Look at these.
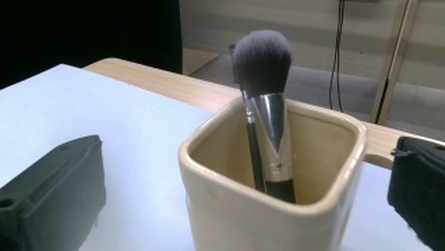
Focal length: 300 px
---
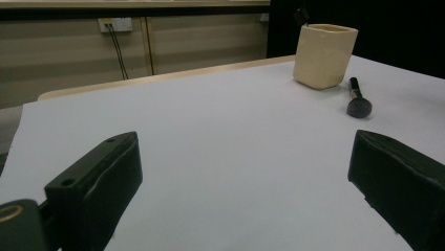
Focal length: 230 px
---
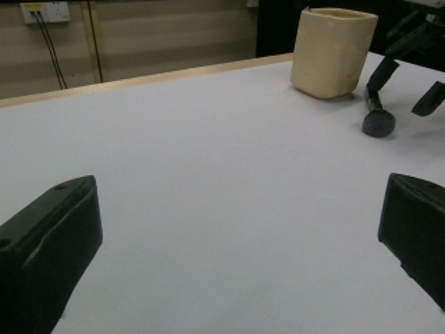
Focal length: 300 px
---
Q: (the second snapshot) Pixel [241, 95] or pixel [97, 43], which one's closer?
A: Pixel [241, 95].
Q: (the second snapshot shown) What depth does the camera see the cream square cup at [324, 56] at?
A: Approx. 0.402 metres.
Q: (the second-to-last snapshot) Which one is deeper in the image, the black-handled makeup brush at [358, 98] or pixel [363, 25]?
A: Pixel [363, 25].
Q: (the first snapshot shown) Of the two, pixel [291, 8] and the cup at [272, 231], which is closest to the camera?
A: The cup at [272, 231].
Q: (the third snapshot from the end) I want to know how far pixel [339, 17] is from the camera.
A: Approx. 1.261 metres.
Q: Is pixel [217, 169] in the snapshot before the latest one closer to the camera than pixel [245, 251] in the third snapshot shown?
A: No.
